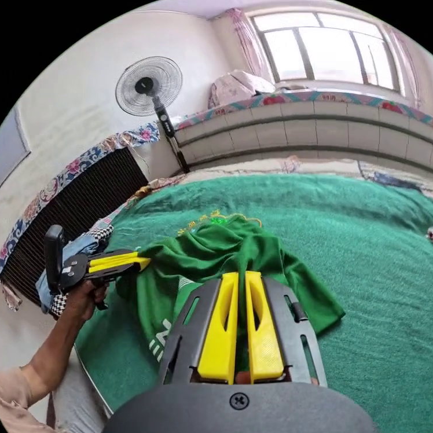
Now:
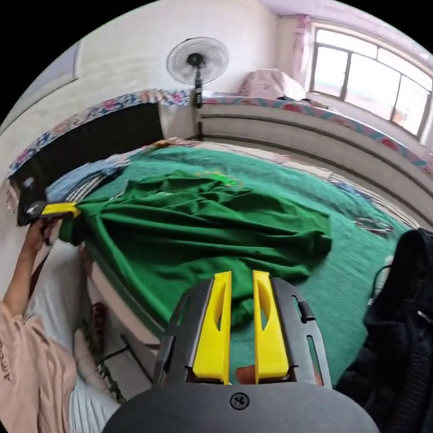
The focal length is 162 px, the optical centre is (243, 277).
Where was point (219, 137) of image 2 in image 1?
[206, 161]
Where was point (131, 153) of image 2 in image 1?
[115, 213]
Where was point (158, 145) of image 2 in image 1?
[140, 194]
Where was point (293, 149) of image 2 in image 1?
[291, 147]
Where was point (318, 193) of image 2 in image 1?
[370, 204]
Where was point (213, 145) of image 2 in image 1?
[202, 173]
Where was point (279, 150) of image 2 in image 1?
[278, 153]
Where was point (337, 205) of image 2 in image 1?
[401, 217]
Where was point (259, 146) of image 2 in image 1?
[252, 156]
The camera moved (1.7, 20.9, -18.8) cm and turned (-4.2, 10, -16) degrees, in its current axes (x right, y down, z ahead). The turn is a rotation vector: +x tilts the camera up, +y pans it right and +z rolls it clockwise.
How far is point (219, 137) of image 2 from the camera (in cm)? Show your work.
Match in image 1: (206, 161)
Lens distortion: too large to triangulate
Estimated depth ≈ 146.5 cm
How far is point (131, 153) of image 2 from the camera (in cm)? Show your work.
Match in image 1: (115, 213)
Lens distortion: too large to triangulate
Estimated depth ≈ 91.0 cm
